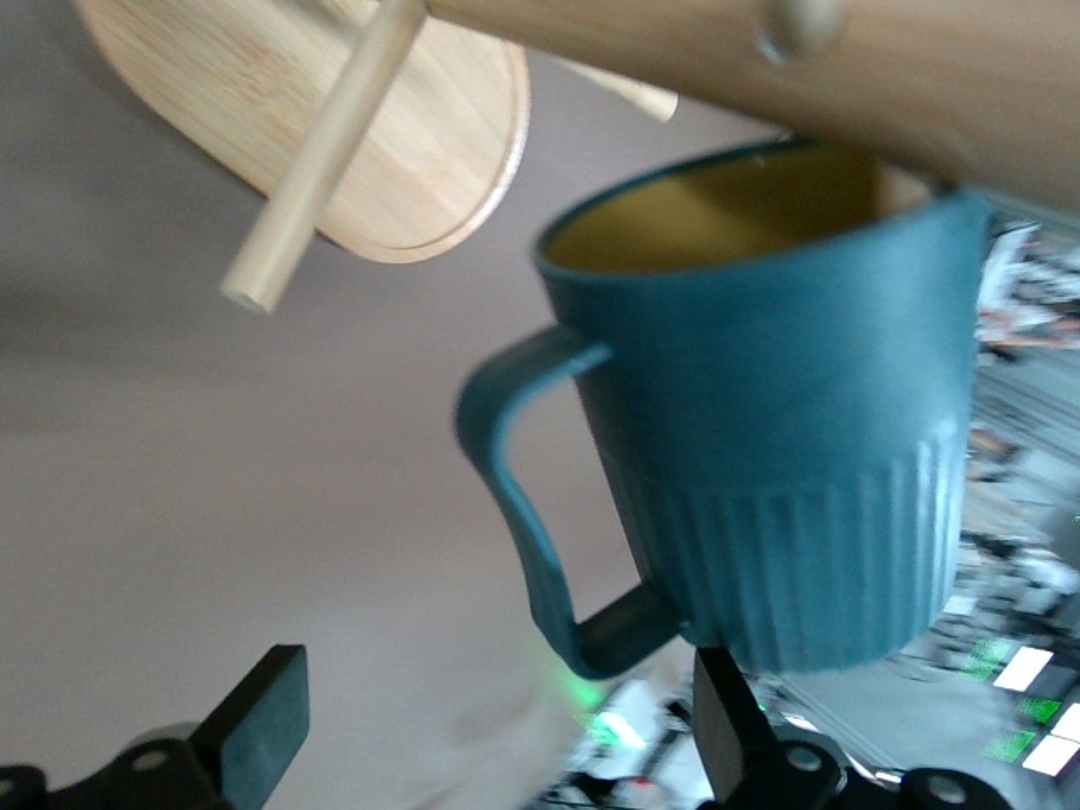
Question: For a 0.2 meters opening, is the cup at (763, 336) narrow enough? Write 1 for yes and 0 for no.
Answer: 1

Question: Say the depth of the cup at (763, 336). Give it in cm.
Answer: Approx. 10 centimeters.

